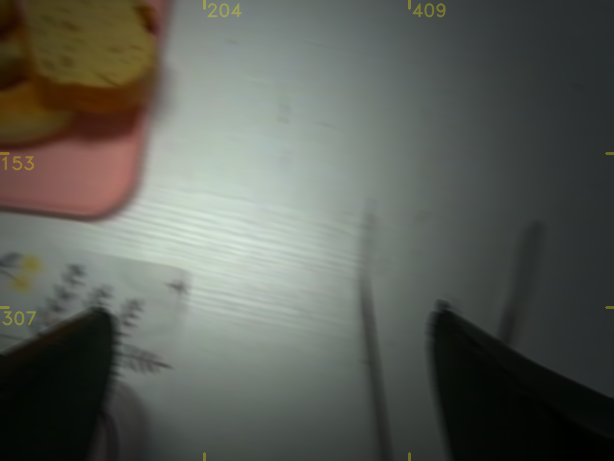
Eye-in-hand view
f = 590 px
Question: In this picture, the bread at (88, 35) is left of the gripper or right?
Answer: Confirmed: left.

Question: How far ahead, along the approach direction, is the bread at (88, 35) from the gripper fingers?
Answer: Roughly 0.270 m.

